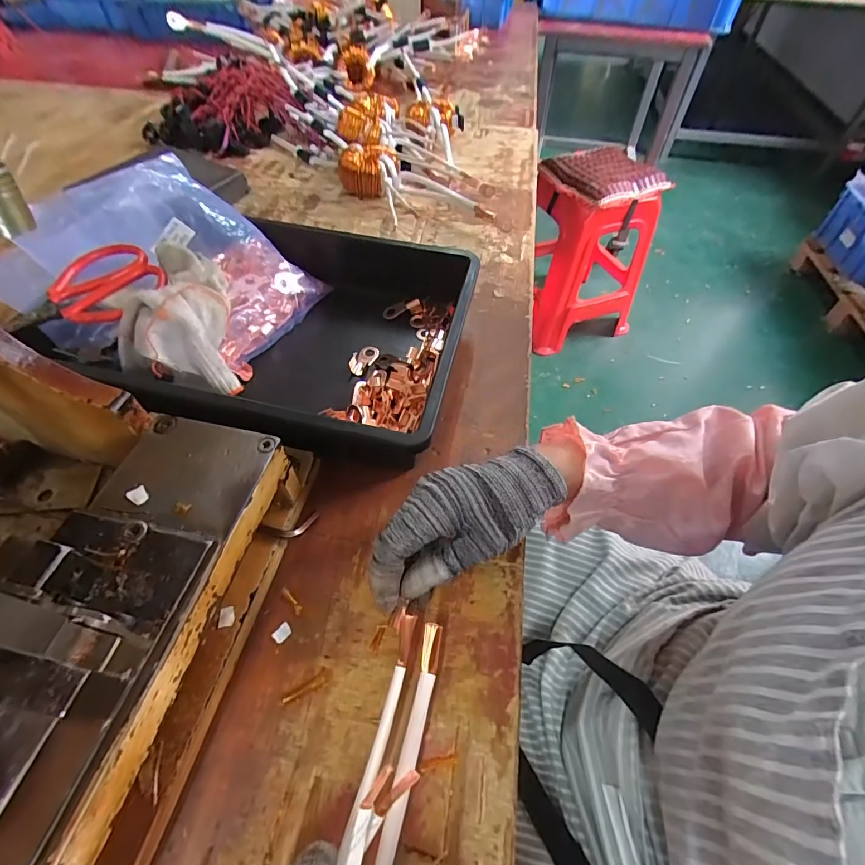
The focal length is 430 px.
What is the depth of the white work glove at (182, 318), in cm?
37.2
